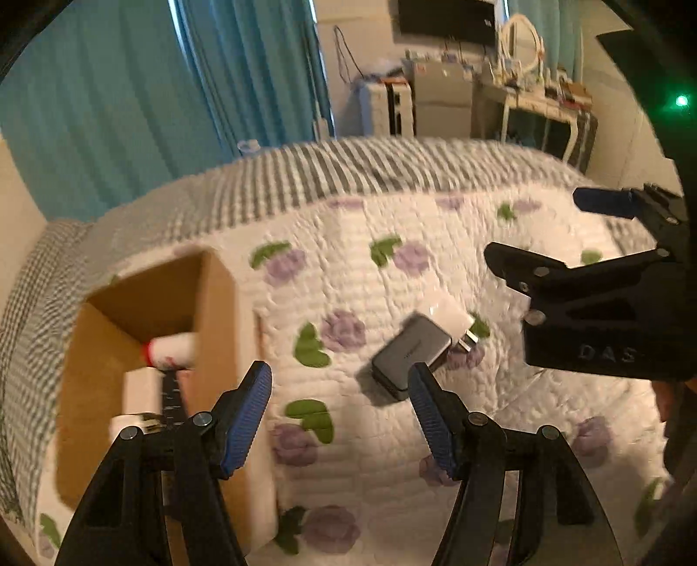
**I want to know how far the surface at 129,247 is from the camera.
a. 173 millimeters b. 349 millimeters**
b

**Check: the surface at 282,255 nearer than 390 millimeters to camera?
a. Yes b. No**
a

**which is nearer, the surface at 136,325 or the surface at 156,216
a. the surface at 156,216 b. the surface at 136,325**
b

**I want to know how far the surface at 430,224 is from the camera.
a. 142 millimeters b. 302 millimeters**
b

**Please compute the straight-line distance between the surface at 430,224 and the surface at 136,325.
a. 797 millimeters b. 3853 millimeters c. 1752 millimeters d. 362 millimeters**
d

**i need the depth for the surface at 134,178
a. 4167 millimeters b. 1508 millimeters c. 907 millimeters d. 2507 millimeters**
c

